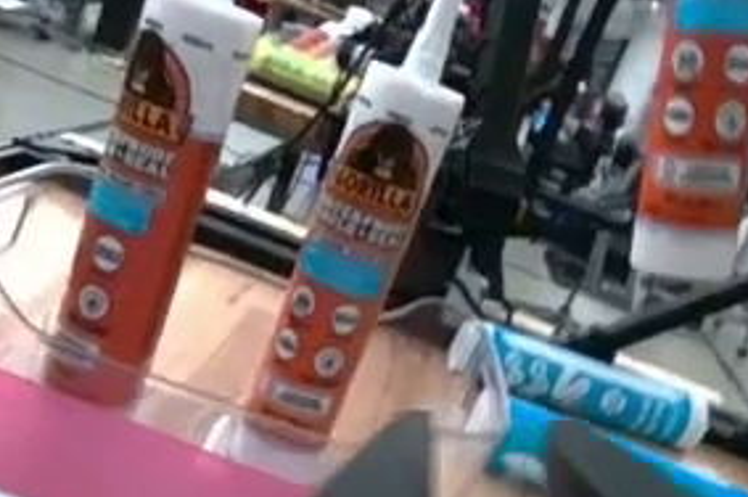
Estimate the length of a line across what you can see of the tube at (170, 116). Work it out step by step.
Physical size: about 4.6 cm
Opposite edges: (120, 100), (224, 133)
Size in the image = sqrt((224 - 120)^2 + (133 - 100)^2) = 109 px
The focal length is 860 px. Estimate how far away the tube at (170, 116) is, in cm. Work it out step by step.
Distance from the camera = focal length * physical size / size in the image = 860 * 4.6 / 109 = 36.3 cm
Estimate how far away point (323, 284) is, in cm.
42.0
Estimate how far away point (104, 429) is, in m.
0.343
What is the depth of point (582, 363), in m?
0.714
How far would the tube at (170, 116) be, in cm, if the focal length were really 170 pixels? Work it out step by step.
Distance from the camera = focal length * physical size / size in the image = 170 * 4.6 / 109 = 7.2 cm
